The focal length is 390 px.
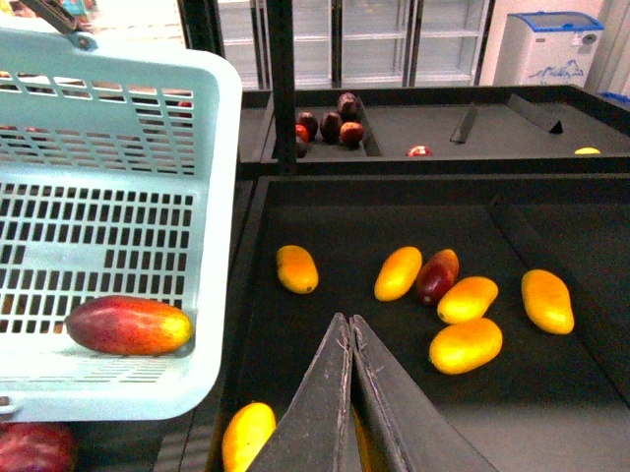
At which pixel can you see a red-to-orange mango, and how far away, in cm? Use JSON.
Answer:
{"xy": [129, 325], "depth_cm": 36.6}

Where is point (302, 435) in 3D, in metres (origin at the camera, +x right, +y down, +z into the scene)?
(-0.002, 0.031, 0.062)

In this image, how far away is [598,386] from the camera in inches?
20.76

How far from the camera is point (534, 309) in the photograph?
613 millimetres

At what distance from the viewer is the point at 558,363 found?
557 millimetres

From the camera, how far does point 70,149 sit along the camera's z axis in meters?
0.42

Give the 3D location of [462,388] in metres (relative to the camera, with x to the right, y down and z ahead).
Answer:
(0.198, 0.200, 0.527)

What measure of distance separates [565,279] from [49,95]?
2.437ft

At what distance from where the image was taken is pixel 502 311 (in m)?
0.64

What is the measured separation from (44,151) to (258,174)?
1.779ft

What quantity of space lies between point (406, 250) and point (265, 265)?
0.866ft

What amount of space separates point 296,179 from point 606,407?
66.4cm

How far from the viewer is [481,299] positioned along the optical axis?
61.6 cm

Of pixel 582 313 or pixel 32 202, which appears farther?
pixel 582 313

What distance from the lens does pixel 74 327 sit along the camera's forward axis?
369mm

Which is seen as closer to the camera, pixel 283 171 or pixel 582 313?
pixel 582 313

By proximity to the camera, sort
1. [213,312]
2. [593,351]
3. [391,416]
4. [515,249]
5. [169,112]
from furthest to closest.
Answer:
1. [515,249]
2. [593,351]
3. [169,112]
4. [213,312]
5. [391,416]

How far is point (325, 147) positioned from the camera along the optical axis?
3.882ft
